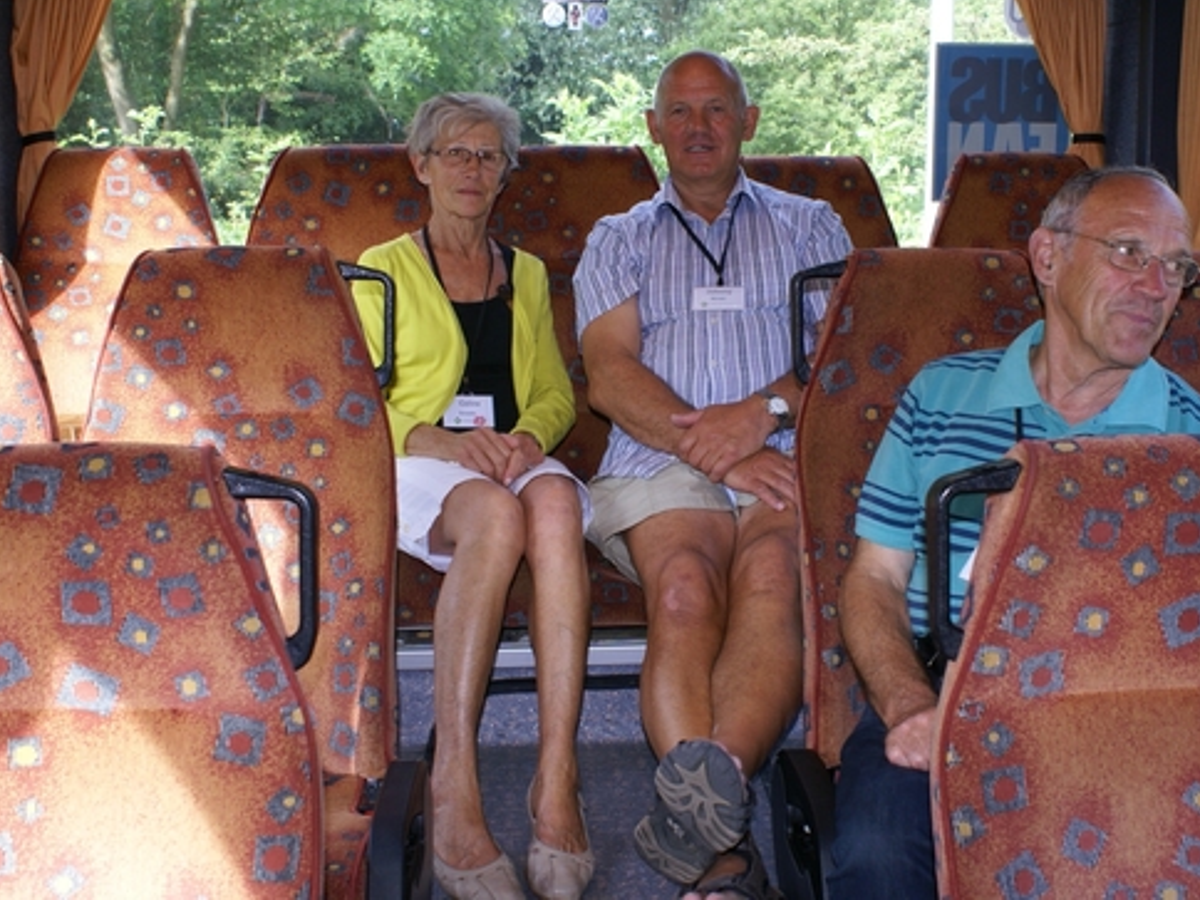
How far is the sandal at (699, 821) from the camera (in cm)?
144.1
